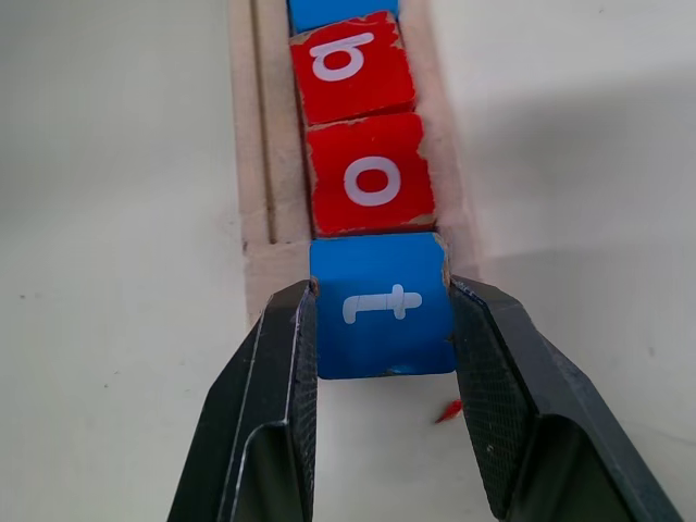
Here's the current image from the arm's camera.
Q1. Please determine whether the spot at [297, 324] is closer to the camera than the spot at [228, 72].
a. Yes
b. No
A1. a

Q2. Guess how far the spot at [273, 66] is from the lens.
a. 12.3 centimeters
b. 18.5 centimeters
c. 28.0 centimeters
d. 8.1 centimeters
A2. a

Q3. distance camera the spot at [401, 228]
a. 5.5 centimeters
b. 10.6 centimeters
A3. b

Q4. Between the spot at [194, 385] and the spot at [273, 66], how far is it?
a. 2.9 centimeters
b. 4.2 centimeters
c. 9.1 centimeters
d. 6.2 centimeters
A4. c

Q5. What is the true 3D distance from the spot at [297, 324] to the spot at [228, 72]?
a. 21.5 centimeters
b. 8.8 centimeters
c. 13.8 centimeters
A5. b

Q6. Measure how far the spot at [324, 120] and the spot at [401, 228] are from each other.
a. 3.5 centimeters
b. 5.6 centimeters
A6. a

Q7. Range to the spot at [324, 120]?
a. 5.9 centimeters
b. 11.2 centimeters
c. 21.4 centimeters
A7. b

